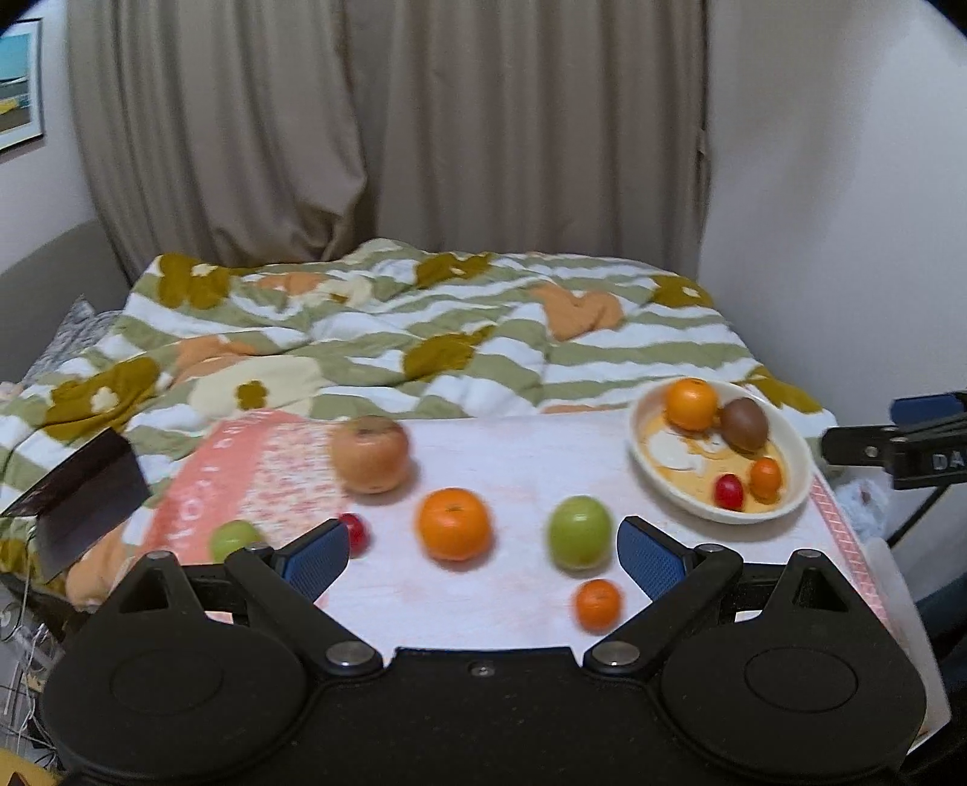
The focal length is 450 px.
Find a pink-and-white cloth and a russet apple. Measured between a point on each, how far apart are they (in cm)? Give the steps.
Pink-and-white cloth: pixel (532, 448), depth ≈ 43.0 cm
Russet apple: pixel (369, 454), depth ≈ 35.3 cm
Offset across the image ≈ 13.8 cm
Depth offset = 43.0 − 35.3 = 7.7 cm
Distance = √(offset across the image² + depth offset²) = √(13.8² + 7.7²) = 15.8 cm
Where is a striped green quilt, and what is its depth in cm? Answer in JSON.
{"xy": [423, 339], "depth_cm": 93.2}
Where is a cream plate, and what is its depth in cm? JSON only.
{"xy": [801, 463], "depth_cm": 36.5}
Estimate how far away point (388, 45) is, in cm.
95.8
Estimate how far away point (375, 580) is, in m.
0.321
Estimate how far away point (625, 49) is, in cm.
97.8
